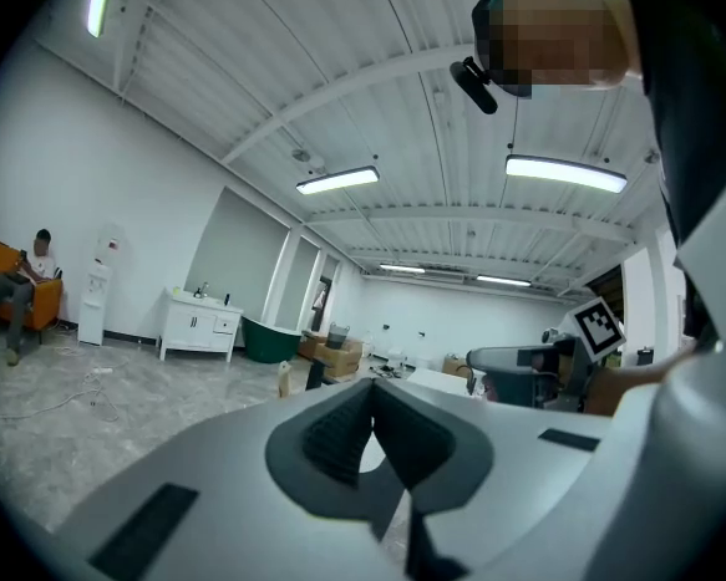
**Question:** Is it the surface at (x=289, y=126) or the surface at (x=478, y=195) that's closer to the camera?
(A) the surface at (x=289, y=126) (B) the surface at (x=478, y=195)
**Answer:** (A)

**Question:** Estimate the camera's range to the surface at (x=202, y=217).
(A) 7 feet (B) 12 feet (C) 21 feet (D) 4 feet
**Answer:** (A)

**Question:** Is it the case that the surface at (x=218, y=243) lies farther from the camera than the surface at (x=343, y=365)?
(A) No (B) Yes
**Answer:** (A)

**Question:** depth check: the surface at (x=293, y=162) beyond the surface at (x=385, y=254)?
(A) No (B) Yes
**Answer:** (A)

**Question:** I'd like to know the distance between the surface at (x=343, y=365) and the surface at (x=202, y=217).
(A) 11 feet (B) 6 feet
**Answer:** (A)

